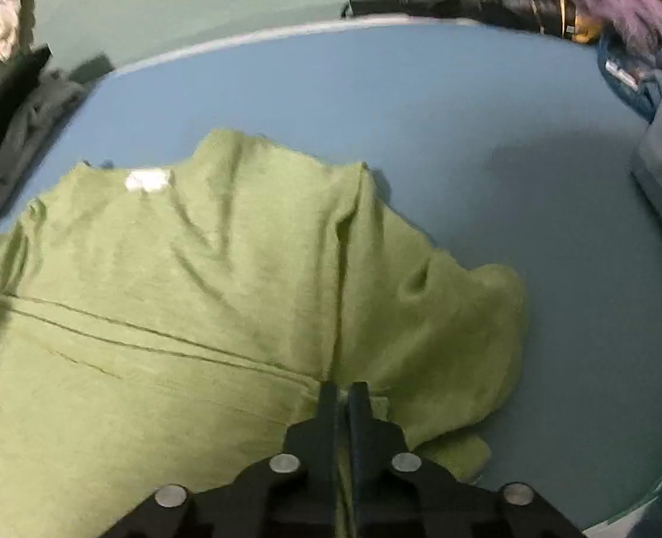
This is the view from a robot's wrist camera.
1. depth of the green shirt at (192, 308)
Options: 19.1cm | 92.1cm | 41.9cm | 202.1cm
19.1cm
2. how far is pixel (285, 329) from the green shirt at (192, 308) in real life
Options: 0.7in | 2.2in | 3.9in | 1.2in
2.2in
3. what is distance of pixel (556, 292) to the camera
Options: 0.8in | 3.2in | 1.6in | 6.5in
6.5in
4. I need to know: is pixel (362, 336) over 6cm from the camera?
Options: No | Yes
Yes
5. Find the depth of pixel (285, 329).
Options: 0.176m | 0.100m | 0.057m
0.176m
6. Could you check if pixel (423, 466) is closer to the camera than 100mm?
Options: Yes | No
Yes
